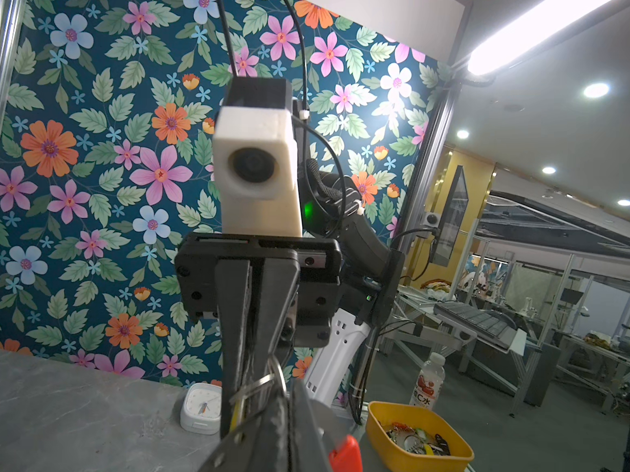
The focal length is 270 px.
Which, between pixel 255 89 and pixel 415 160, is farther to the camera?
pixel 415 160

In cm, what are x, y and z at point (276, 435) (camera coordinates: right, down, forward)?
(-1.0, 4.8, 6.8)

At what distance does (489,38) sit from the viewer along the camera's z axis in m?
0.617

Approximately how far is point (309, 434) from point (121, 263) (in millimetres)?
752

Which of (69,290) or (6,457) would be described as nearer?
(6,457)

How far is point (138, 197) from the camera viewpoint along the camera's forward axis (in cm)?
63.8

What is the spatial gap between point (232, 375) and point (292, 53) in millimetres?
739

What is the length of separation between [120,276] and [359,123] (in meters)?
0.716

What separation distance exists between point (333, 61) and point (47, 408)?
929mm

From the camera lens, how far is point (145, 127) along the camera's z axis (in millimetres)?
626

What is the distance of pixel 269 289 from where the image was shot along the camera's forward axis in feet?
0.483

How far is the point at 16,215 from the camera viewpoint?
0.580 metres

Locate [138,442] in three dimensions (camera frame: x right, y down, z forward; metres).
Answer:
(-0.325, 0.357, 0.467)

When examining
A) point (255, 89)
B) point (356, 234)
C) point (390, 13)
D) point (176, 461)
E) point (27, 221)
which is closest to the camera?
point (255, 89)

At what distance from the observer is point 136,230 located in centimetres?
64.5

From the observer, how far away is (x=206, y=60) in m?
0.641

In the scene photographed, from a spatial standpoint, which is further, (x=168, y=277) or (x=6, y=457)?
(x=168, y=277)

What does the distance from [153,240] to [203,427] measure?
1.369 ft

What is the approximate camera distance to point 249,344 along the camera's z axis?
0.436ft

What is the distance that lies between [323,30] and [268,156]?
0.725 meters

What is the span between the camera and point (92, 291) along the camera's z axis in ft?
2.076

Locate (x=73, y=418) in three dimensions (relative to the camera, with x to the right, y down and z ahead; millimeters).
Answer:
(-448, 318, 461)

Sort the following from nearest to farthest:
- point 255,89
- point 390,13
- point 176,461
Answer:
point 255,89 < point 176,461 < point 390,13
